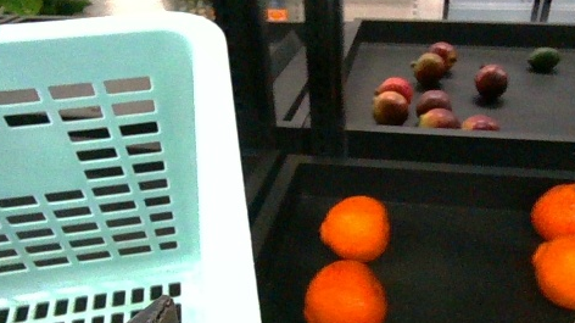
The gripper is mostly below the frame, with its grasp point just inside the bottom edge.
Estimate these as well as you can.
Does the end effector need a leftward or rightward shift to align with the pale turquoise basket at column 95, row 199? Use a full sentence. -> With respect to the fingers, the pale turquoise basket is located on the left.
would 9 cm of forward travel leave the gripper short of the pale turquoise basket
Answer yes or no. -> Yes.
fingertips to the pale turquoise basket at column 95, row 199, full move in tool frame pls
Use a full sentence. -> Using the gripper's own axes, the move from the fingertips to the pale turquoise basket at column 95, row 199 is 16.7 cm to the left, 8.5 cm down and 20.3 cm forward.
